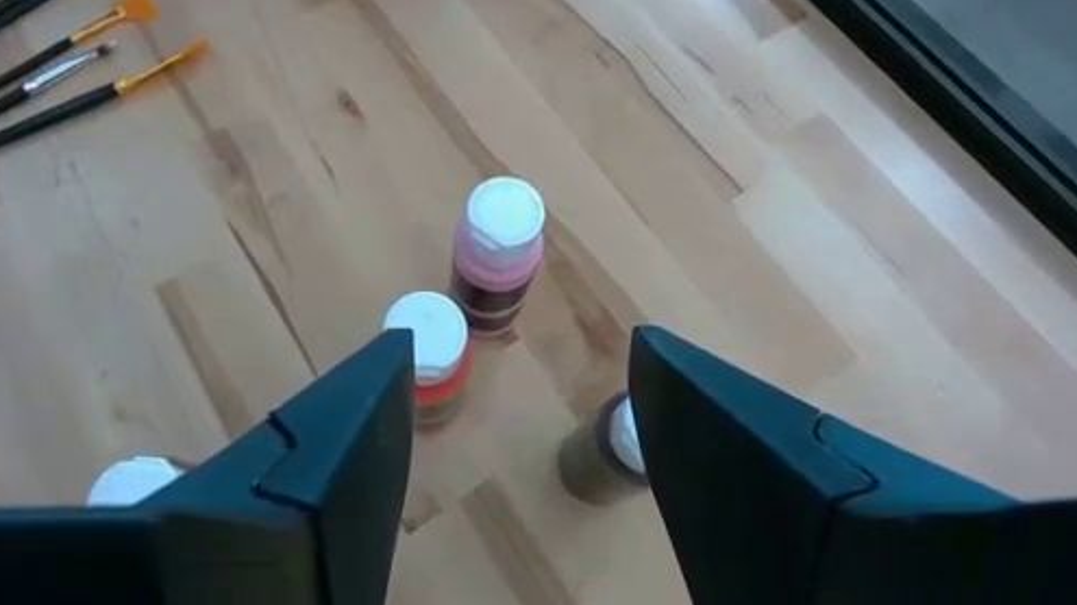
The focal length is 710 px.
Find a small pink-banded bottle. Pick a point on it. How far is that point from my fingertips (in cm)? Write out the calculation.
Where the fingertips would meet: pixel (539, 361), depth ≈ 10.9 cm
Small pink-banded bottle: pixel (497, 262), depth ≈ 24.8 cm
Forward = object depth - fingertip depth = 24.8 - 10.9 = 13.9 cm
Right of the fingertips ≈ -0.1 cm
Down from the fingertips ≈ -1.1 cm
Distance = √(forward² + right² + down²) = √(13.9² + (-0.1)² + (-1.1)²) = 13.9 cm
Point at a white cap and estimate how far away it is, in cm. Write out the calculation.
Location: (438, 353)
Edges: (407, 294), (453, 370)
Size in the image = √((453 - 407)² + (370 - 294)²) = 89 px
True size ≈ 2.9 cm
Depth = focal length × true size / size in the image = 710 × 2.9 / 89 = 23.1 cm
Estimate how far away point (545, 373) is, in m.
0.321
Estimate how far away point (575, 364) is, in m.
0.324
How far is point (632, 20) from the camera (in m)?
0.412
